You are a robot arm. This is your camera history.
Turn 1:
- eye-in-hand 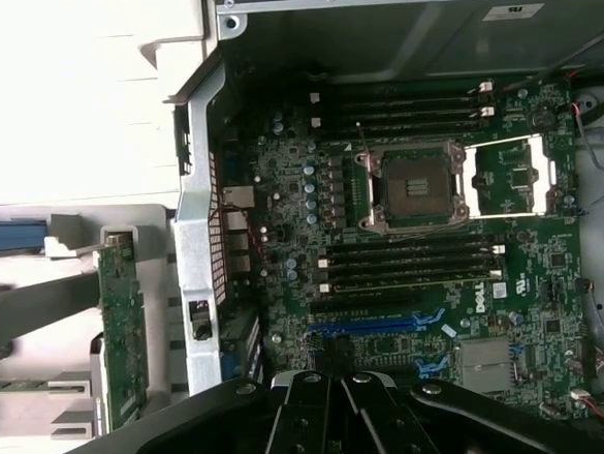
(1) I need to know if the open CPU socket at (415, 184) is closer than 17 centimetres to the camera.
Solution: No.
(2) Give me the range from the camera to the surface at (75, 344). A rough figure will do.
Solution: Approximately 37 centimetres.
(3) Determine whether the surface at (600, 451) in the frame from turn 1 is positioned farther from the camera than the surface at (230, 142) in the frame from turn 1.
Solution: No.
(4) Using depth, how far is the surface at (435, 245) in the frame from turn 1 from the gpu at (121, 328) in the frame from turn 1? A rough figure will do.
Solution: Approximately 26 centimetres.
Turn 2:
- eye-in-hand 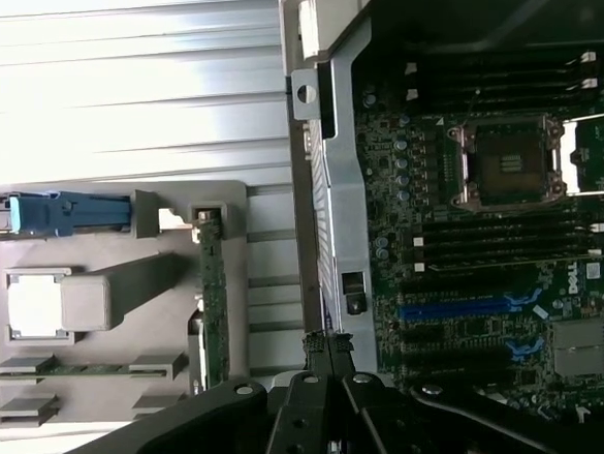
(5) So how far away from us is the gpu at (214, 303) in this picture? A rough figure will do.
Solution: Approximately 29 centimetres.
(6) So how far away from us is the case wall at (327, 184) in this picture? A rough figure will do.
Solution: Approximately 19 centimetres.
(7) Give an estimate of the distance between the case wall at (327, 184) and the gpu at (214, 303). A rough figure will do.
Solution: Approximately 15 centimetres.
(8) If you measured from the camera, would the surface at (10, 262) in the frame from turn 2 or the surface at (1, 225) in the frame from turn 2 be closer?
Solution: The surface at (1, 225) in the frame from turn 2.
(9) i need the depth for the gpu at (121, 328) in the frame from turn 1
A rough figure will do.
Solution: Approximately 31 centimetres.
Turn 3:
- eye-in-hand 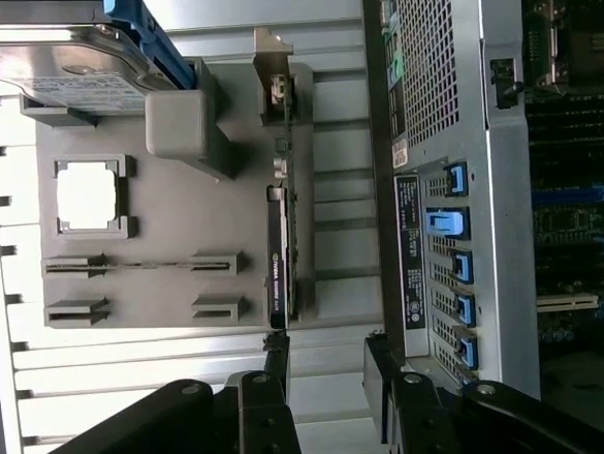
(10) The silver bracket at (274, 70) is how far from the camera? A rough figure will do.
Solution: Approximately 23 centimetres.
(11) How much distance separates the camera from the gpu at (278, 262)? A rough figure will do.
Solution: Approximately 25 centimetres.
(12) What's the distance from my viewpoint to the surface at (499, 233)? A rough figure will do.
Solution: Approximately 16 centimetres.
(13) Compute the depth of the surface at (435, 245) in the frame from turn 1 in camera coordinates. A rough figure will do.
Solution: Approximately 35 centimetres.
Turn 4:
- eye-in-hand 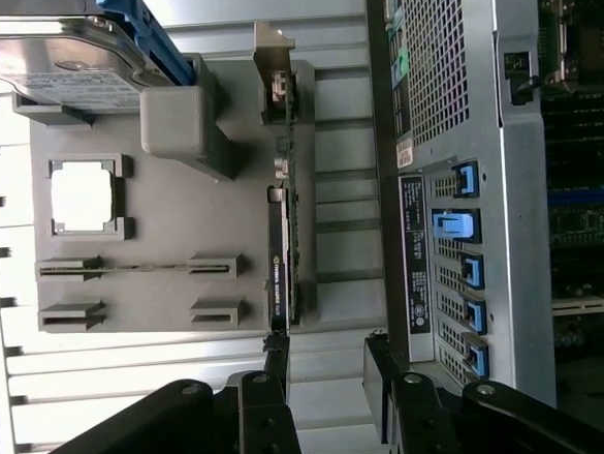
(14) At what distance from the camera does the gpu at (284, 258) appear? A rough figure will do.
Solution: Approximately 24 centimetres.
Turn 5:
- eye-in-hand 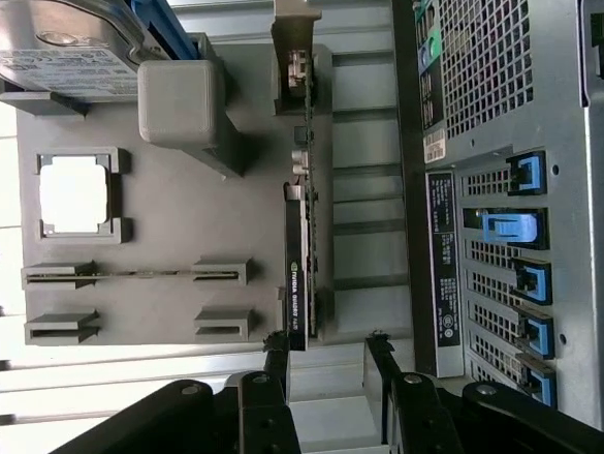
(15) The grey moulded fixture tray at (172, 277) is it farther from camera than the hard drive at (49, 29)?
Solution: Yes.
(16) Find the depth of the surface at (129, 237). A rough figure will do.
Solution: Approximately 29 centimetres.
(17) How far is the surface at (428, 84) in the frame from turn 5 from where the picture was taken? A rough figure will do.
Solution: Approximately 26 centimetres.
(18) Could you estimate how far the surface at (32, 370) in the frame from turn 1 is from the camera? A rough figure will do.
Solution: Approximately 37 centimetres.
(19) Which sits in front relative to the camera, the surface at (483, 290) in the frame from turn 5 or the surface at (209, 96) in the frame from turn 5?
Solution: The surface at (209, 96) in the frame from turn 5.
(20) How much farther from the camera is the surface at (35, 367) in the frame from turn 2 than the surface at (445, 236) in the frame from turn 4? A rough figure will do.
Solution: 13 centimetres.
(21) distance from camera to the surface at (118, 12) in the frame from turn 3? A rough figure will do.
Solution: Approximately 17 centimetres.
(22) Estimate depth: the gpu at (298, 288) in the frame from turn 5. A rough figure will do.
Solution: Approximately 21 centimetres.
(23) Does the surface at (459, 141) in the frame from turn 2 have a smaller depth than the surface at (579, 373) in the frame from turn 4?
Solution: No.
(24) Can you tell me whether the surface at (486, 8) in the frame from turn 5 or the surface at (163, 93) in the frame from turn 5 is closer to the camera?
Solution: The surface at (163, 93) in the frame from turn 5.
